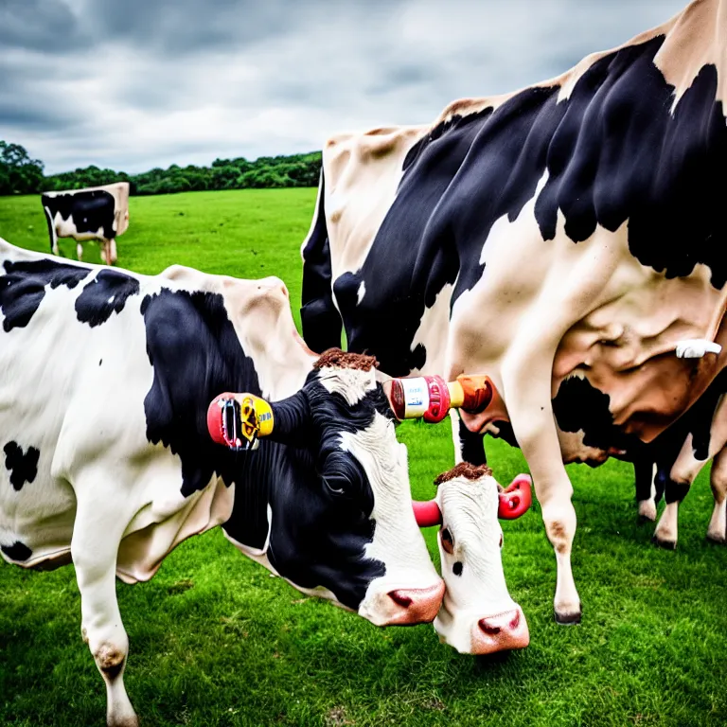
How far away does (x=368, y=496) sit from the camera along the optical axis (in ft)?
9.09

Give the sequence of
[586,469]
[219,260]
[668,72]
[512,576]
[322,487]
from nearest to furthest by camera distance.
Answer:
[322,487]
[668,72]
[512,576]
[586,469]
[219,260]

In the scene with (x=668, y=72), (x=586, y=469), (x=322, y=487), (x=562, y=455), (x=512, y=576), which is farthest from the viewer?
(x=586, y=469)

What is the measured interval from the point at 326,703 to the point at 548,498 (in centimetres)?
157

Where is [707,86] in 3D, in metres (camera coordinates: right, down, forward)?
(1.53, -1.23, 3.48)

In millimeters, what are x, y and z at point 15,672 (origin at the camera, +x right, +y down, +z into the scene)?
(-1930, 1715, 4344)

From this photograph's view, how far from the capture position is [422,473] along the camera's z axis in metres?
7.32

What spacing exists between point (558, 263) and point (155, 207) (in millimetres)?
23977

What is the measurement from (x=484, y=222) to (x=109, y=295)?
1952 mm

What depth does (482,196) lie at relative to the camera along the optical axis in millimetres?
4223

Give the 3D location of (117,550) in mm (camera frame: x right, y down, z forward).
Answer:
(-1092, 831, 3479)

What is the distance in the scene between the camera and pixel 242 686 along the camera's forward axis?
4.14 m

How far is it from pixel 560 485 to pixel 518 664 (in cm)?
101

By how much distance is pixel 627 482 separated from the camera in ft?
24.8

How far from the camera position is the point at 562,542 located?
13.8ft

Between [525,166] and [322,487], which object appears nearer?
[322,487]

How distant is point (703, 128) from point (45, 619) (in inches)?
184

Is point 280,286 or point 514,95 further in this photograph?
point 514,95

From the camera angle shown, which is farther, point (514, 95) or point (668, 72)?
point (514, 95)

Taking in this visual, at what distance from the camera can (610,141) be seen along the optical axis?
12.2 feet

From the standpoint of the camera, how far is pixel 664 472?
20.3ft

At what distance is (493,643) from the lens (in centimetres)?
280

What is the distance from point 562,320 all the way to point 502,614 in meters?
1.50
